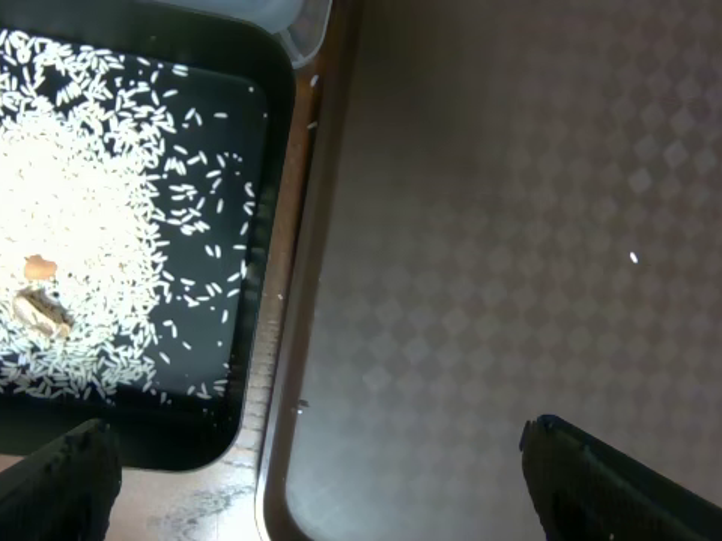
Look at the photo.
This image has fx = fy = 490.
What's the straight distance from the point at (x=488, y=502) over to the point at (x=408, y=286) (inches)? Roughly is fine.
approximately 5 inches
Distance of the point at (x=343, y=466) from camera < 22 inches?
yes
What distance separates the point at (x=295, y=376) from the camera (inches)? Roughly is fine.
approximately 10 inches
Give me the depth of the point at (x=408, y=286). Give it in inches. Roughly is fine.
approximately 10 inches
